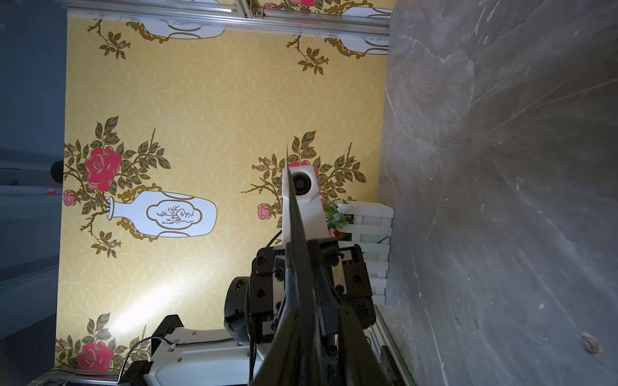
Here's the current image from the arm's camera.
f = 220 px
Could you estimate how far the point at (346, 72) is from the camera? 653 millimetres
Could you estimate how far the point at (230, 232) is from the camera? 659 millimetres
Could you estimate how far the point at (388, 76) is from the camera? 568 millimetres
Could you estimate how far the point at (440, 23) is from the camera? 325 millimetres
Could you estimate how far the point at (111, 236) is from the camera? 659 millimetres
Could you estimate how far the point at (273, 353) is from the camera? 68 millimetres
Check whether the distance from the camera to the point at (157, 71) is below 400 millimetres. nope
